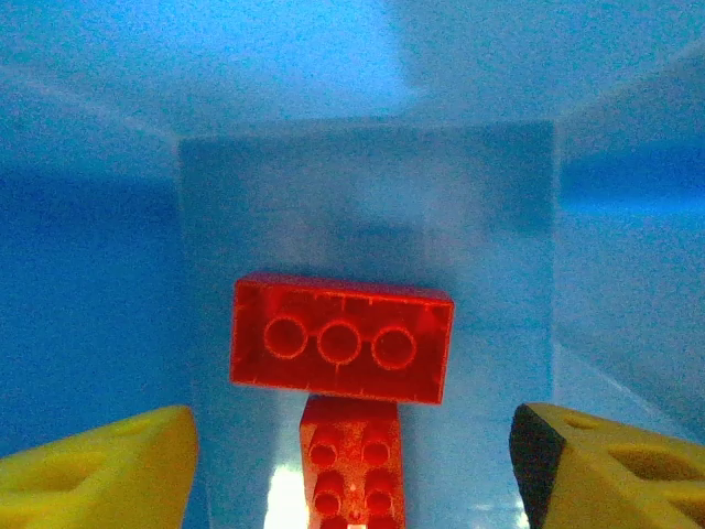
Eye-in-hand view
Q1. What's the fingertip-to-target distance if the target is the red block near 344,338, in cm?
A1. 4.1

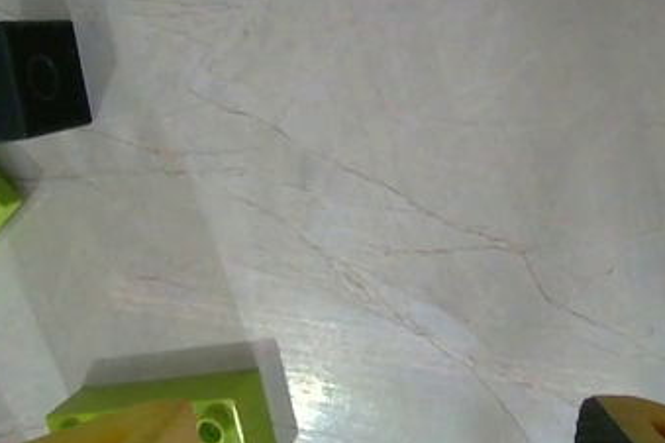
Q2. What's the fingertip-to-target distance if the target is the small green brick near 230,400, in cm?
A2. 13.6

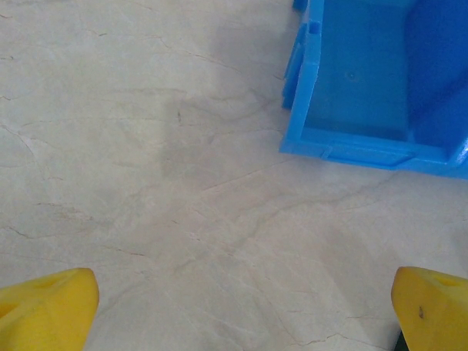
Q3. What's the fingertip-to-target distance if the target is the blue tray near 389,86, in cm?
A3. 31.9

